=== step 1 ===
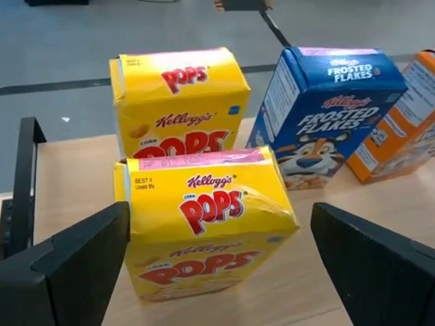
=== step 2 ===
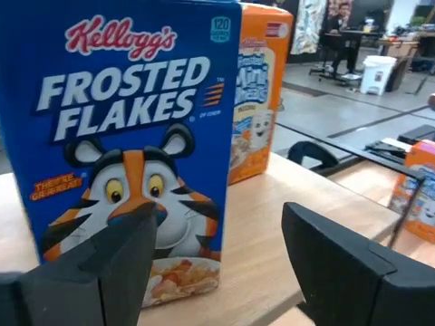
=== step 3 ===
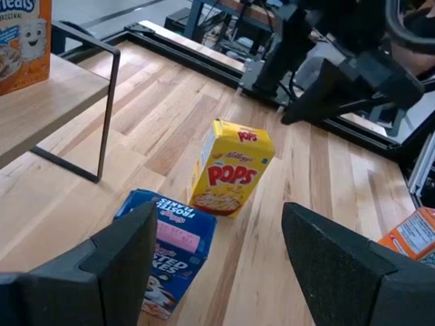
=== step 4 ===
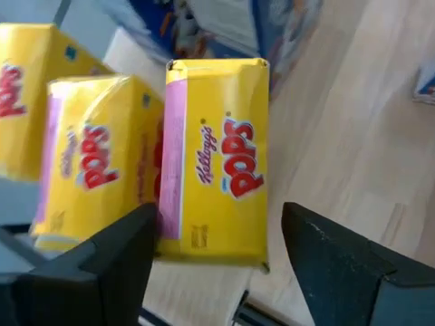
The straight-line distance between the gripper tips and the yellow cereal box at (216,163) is 24 mm.
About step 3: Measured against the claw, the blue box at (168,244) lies left.
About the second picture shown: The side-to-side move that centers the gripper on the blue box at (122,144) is 33 mm left.
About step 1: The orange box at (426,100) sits 207 mm from the camera.
